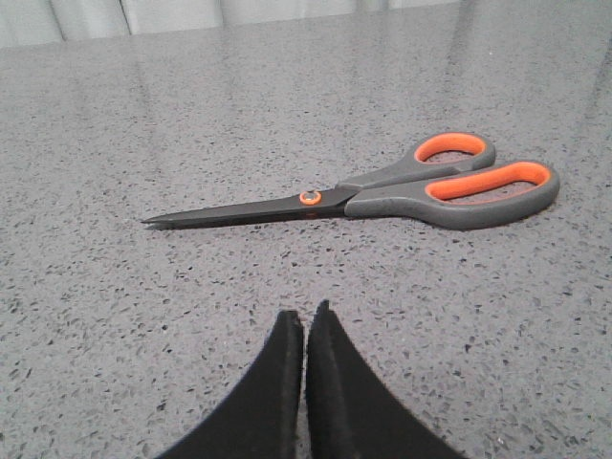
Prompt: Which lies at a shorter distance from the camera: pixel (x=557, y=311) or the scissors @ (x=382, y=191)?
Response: pixel (x=557, y=311)

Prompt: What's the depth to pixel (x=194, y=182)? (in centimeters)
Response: 27.2 cm

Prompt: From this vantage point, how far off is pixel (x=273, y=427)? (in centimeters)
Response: 6.7 cm

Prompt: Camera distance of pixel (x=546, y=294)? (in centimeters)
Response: 18.3 cm

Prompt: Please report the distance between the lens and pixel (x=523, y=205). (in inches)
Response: 8.6 in

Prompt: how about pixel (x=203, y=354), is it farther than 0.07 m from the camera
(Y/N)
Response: Y

